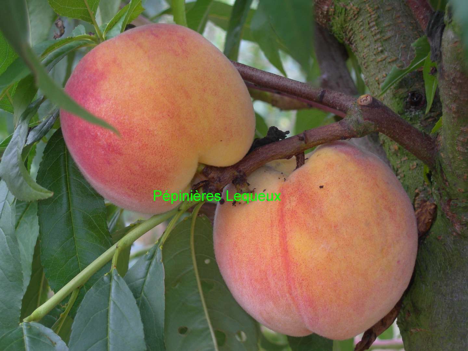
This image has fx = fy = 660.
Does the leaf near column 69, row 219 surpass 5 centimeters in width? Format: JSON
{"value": false}

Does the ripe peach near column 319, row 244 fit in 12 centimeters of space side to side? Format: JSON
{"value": true}

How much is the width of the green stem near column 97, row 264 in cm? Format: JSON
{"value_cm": 0.4}

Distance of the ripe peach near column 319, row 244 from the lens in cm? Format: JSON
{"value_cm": 23.0}

